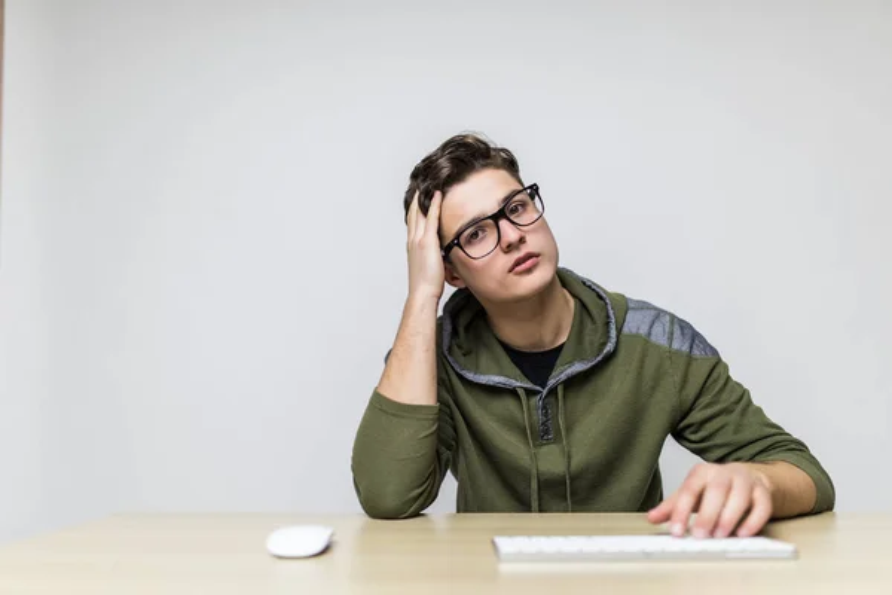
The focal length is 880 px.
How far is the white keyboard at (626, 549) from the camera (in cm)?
89.2
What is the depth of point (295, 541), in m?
0.94
